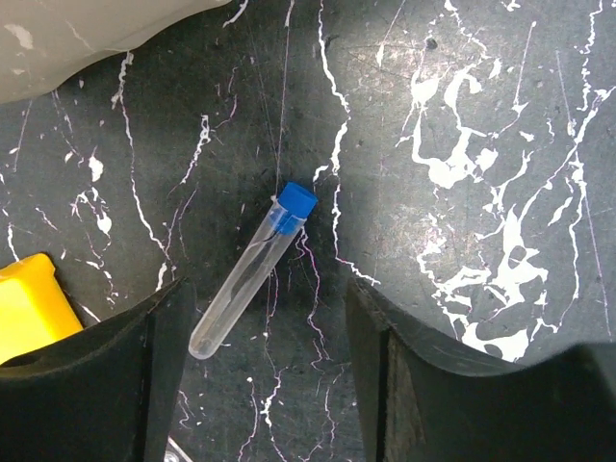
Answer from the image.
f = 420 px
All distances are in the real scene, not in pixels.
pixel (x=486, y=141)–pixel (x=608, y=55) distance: 5 cm
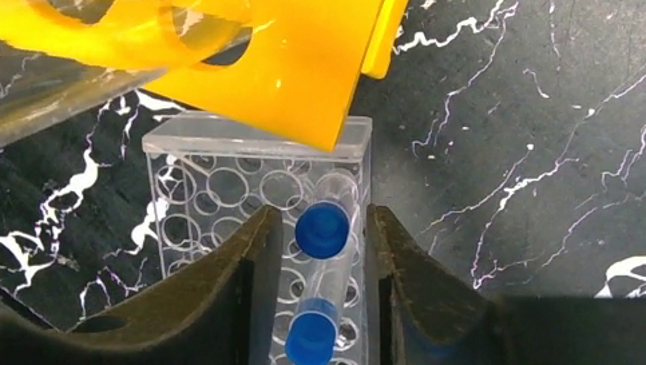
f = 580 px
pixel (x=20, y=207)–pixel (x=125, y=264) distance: 5 cm
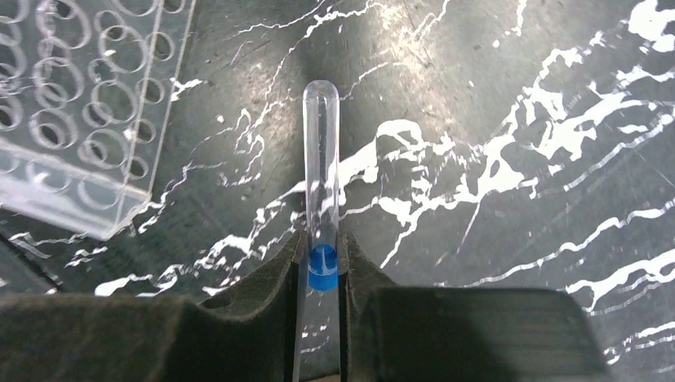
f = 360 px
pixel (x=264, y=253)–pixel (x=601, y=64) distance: 18 cm
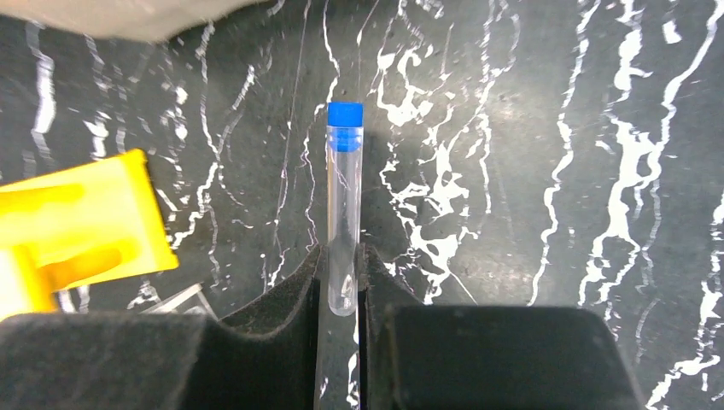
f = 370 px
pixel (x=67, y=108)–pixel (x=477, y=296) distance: 28 cm
